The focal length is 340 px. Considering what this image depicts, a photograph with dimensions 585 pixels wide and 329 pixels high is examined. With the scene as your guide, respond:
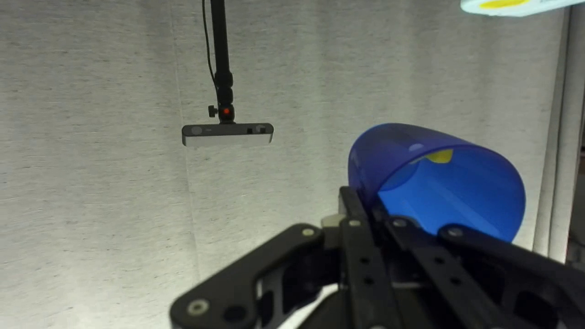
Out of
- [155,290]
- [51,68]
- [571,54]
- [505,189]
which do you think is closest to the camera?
[505,189]

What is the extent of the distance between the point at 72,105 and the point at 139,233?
0.443 meters

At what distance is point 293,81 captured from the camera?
1155mm

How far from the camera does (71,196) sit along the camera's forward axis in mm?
1044

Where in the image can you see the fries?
[441,156]

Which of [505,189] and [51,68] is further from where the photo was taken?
[51,68]

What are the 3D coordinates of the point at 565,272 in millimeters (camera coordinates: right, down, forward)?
(80, 32, 99)

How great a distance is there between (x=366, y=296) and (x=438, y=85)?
53.32 inches

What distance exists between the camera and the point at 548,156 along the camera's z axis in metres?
1.450

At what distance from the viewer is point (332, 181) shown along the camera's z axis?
4.051ft

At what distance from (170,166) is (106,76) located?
0.327m

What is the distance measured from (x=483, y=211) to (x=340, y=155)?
1058mm

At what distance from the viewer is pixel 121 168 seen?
1.069 m

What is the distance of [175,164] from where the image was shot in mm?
1107

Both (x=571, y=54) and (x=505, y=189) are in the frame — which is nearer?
(x=505, y=189)

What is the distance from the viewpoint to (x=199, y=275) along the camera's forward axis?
3.865 feet

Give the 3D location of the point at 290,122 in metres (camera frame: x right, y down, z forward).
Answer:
(-0.011, -0.149, 1.172)

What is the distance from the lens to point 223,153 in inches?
44.76
